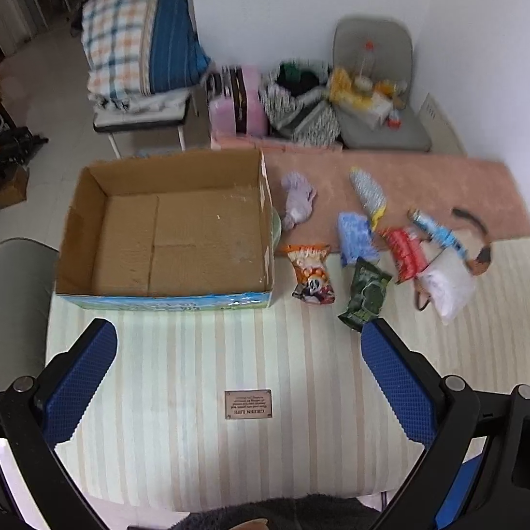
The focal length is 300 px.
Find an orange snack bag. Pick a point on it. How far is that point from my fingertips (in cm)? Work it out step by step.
Where the fingertips would meet: at (236, 310), depth ≈ 13.1 cm
Orange snack bag: at (311, 275), depth ≈ 47.7 cm
Forward = object depth - fingertip depth = 47.7 - 13.1 = 34.6 cm
Right of the fingertips ≈ 12.3 cm
Down from the fingertips ≈ 3.5 cm
Straight-line distance = √(forward² + right² + down²) = √(34.6² + 12.3² + 3.5²) = 36.9 cm
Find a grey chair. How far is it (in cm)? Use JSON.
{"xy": [393, 139], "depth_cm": 103.1}
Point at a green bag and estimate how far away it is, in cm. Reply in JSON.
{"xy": [367, 294], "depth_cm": 44.9}
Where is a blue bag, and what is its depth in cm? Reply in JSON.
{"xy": [355, 236], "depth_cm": 50.3}
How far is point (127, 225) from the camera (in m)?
0.563
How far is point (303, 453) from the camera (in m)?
0.373
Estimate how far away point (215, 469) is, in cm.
36.7
